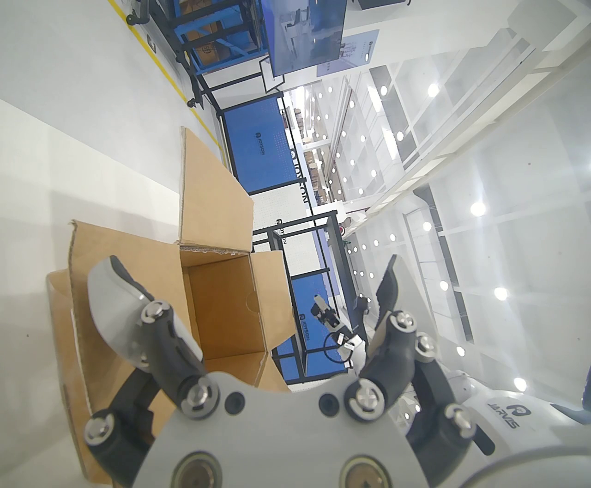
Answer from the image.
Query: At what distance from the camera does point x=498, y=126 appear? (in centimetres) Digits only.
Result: 342.1
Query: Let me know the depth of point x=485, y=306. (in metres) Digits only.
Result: 3.969
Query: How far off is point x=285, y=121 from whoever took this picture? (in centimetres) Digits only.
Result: 330.5
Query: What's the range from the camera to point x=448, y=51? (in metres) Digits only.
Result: 3.022
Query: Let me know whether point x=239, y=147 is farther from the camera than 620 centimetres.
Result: no
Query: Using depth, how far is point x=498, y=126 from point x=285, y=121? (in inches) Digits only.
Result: 141.9
